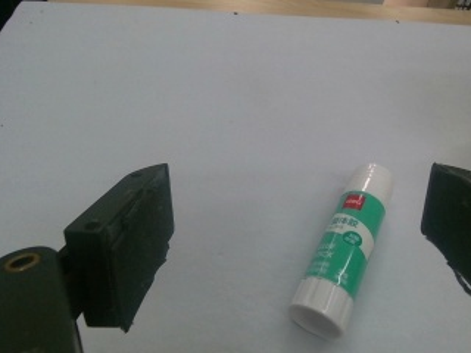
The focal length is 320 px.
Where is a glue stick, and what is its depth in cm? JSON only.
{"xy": [320, 309], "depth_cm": 12.7}
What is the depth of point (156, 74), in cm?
25.3
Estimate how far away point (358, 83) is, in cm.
28.7
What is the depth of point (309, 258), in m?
0.168
